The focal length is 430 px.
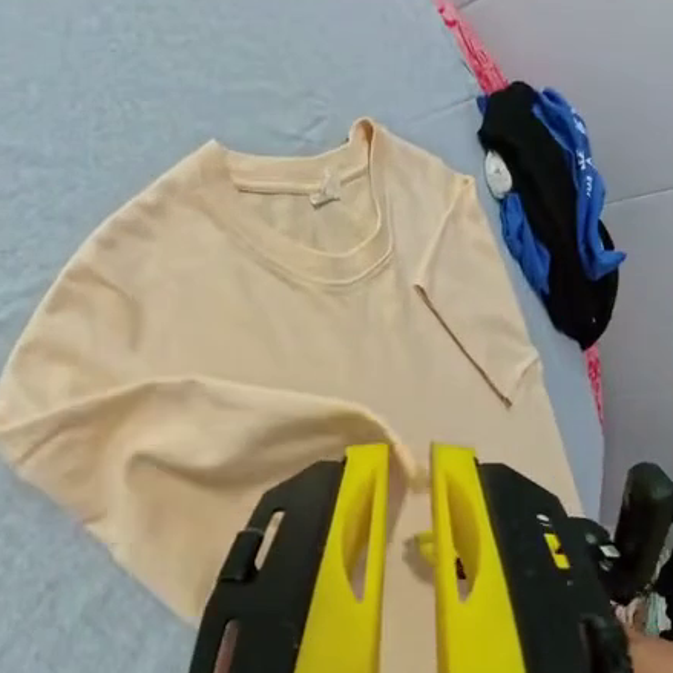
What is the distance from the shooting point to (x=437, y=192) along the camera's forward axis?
1.880 feet

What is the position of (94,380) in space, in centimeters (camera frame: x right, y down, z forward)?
(-14.6, 1.9, 24.2)

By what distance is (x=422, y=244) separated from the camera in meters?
0.519

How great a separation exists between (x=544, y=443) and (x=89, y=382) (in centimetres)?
68.8

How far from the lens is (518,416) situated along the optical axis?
619 mm

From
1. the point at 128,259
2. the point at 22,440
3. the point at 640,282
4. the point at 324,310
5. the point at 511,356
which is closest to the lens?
the point at 22,440

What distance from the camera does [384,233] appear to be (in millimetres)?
463

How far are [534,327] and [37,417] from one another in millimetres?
752

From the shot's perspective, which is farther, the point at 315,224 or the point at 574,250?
the point at 574,250

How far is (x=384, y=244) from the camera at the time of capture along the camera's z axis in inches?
18.12

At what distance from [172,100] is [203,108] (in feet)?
0.094

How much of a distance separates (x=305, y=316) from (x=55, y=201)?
0.696 ft

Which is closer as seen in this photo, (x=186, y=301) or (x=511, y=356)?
(x=186, y=301)

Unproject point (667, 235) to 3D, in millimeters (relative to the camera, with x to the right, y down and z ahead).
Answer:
(889, -345, 986)

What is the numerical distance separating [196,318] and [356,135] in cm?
28.5

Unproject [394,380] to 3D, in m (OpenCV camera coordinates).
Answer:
(0.058, 0.044, 0.433)

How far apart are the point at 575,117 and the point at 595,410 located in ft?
2.281

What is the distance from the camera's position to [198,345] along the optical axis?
0.299 meters

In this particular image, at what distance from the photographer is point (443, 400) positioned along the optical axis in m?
0.486

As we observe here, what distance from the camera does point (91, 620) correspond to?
0.201 meters

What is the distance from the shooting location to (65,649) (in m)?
0.183

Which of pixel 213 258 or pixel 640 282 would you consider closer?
pixel 213 258

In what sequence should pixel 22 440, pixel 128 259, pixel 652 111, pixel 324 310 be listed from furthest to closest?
pixel 652 111 > pixel 324 310 > pixel 128 259 > pixel 22 440
